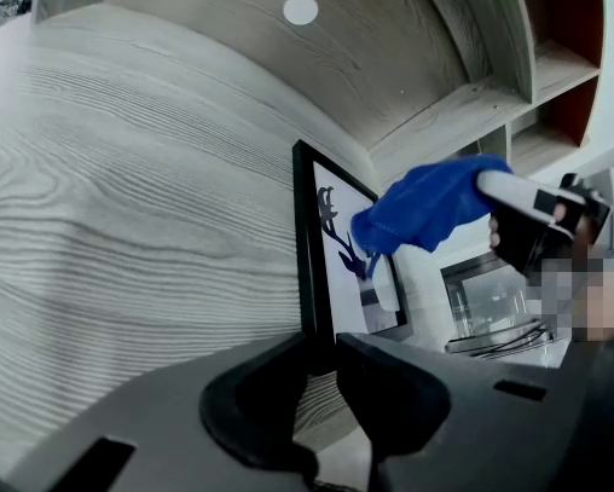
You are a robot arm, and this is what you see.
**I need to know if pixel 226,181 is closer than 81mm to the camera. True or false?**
false

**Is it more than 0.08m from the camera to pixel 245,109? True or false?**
true

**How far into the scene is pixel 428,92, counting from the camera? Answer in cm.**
~25.8cm

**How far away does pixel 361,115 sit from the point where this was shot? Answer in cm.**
~32.1cm

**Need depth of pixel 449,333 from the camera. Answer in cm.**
~34.6cm

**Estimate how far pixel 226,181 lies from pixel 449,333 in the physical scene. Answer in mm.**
~528mm

